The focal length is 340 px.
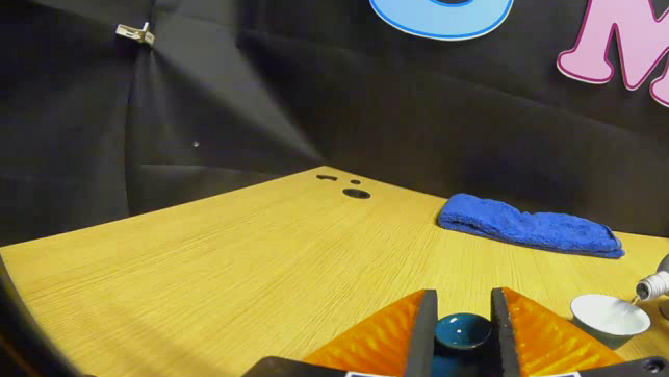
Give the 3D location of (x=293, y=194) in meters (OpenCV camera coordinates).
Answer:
(-0.073, 0.013, 0.597)

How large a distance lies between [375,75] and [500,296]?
2.031 feet

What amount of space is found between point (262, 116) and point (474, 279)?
1.996ft

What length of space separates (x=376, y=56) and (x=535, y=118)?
35.7cm

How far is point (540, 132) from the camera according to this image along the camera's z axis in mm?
567

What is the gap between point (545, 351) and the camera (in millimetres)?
79

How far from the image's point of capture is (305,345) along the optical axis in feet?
0.75

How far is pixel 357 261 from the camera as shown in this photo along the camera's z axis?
38.7cm

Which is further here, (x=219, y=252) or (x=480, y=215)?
(x=480, y=215)

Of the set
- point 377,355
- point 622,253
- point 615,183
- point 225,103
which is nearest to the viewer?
point 377,355

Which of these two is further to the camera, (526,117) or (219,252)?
(526,117)

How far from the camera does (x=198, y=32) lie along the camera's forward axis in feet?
2.10

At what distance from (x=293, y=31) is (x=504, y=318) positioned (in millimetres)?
724

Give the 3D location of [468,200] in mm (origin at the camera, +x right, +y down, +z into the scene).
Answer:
(277, 32, 665)

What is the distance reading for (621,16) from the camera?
0.39 meters

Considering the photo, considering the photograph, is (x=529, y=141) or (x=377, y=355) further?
(x=529, y=141)

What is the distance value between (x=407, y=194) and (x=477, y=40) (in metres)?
0.40

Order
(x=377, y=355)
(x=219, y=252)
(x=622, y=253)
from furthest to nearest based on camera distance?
(x=622, y=253)
(x=219, y=252)
(x=377, y=355)

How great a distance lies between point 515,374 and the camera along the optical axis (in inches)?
2.83

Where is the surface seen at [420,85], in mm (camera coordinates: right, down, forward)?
(166, -234, 633)

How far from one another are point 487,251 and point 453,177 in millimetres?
267

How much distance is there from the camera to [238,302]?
0.27 m

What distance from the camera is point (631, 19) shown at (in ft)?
1.26
